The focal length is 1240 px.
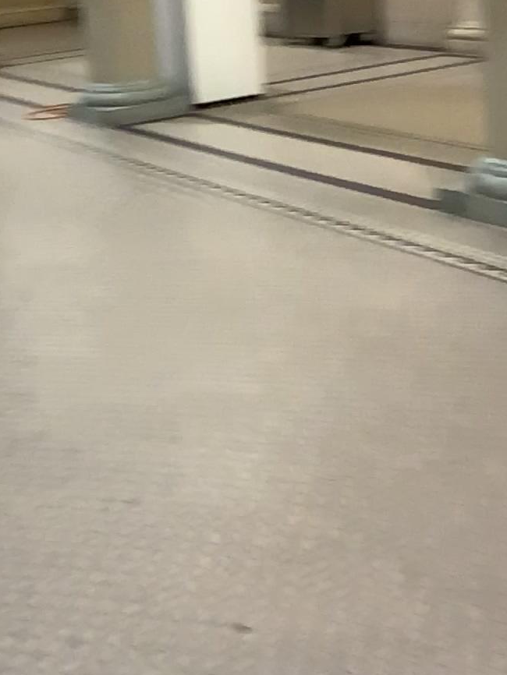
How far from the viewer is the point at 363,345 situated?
4.22 meters

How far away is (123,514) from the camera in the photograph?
10.4 ft

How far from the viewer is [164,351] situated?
429cm

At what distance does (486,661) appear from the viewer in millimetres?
2552

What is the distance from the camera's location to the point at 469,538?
9.84 feet

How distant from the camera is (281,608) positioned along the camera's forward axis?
2759mm

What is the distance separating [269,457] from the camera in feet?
11.3
